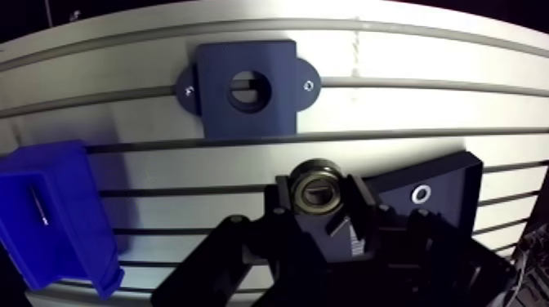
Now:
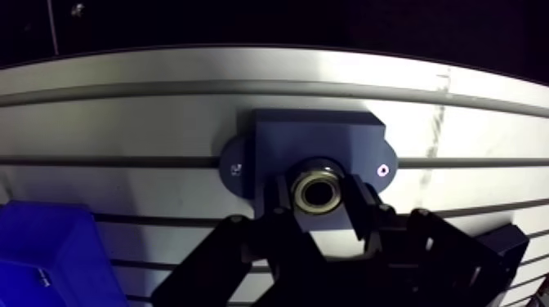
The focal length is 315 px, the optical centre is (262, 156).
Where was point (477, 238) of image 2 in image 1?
[428, 161]
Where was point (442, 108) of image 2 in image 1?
[356, 32]
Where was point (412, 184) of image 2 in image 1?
[342, 102]
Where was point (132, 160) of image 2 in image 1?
[114, 97]
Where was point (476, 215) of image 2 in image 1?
[424, 138]
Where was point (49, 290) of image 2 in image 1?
[47, 228]
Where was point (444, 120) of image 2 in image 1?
[360, 43]
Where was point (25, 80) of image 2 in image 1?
[34, 44]
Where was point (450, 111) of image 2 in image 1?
[366, 35]
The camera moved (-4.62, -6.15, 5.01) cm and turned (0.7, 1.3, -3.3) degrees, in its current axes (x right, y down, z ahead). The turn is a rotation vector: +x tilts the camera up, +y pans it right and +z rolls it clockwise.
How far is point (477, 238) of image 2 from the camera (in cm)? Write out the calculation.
In image 1: (428, 161)
Lens distortion: too large to triangulate
Depth ≈ 24.8 cm
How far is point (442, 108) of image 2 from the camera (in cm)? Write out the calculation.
In image 1: (356, 32)
Lens distortion: too large to triangulate
Depth ≈ 19.1 cm
